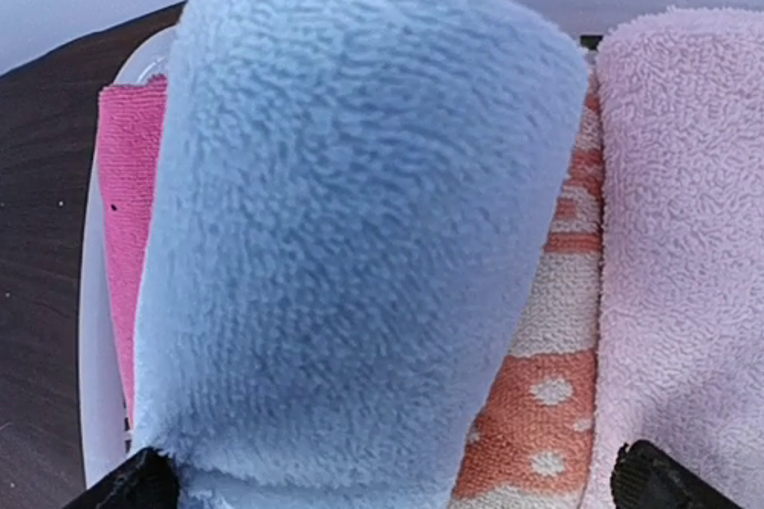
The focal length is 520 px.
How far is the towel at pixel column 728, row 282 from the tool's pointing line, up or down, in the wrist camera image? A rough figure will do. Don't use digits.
four centimetres up
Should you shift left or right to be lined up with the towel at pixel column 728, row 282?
right
